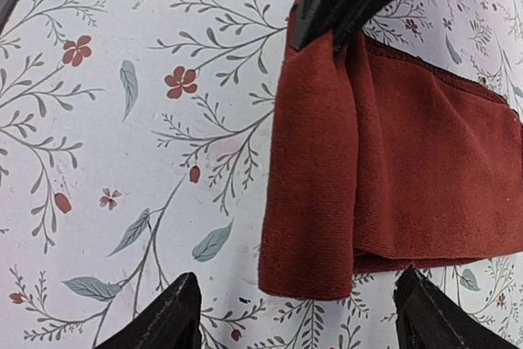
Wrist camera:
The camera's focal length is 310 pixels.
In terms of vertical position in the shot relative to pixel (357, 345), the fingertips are further up.
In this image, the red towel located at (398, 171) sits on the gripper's right.
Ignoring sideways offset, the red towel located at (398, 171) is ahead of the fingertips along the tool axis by 9 centimetres.
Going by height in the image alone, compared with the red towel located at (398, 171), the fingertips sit lower.
